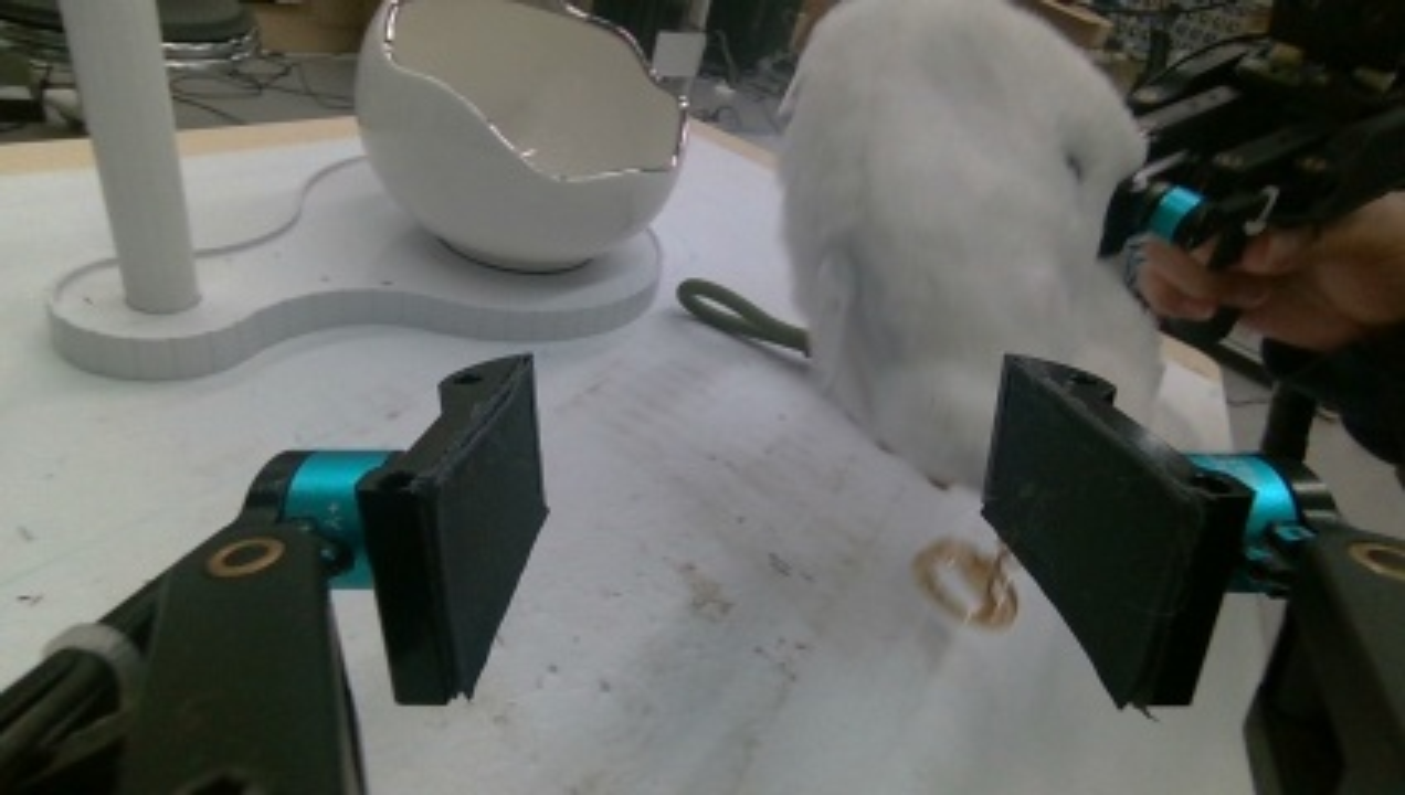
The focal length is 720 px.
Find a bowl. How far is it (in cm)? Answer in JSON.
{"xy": [518, 117], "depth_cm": 35.1}
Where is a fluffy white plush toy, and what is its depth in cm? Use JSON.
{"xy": [962, 144], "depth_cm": 19.6}
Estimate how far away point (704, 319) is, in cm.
35.5
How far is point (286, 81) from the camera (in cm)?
220.7
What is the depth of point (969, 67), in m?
0.197
